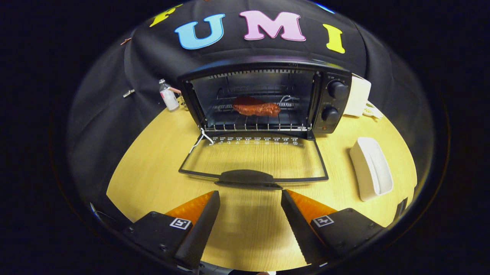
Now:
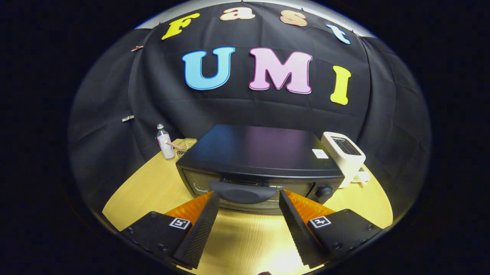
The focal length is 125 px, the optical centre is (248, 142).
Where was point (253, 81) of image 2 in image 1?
[247, 34]
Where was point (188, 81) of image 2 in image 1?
[183, 45]
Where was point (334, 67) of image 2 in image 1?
[324, 25]
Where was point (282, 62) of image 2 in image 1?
[272, 19]
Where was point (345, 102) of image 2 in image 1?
[342, 51]
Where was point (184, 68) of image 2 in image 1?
[178, 37]
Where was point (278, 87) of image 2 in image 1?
[272, 36]
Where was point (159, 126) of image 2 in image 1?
[161, 81]
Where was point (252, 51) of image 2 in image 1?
[241, 13]
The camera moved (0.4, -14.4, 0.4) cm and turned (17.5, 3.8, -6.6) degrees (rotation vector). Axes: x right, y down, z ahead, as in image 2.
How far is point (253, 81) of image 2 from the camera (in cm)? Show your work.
Match in image 1: (247, 34)
Lens distortion: too large to triangulate
Estimated depth ≈ 60.2 cm
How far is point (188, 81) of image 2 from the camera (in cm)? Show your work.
Match in image 1: (183, 45)
Lens distortion: too large to triangulate
Estimated depth ≈ 60.0 cm
